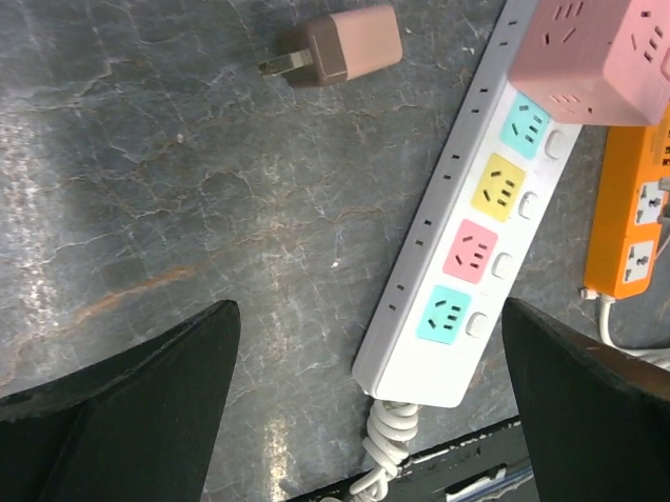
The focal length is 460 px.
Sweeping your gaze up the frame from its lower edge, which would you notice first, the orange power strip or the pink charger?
the orange power strip
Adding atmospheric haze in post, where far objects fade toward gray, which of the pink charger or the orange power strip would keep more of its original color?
the pink charger
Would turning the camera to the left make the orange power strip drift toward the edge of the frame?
yes
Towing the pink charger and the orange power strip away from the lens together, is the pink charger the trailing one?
yes
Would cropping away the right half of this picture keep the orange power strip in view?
no
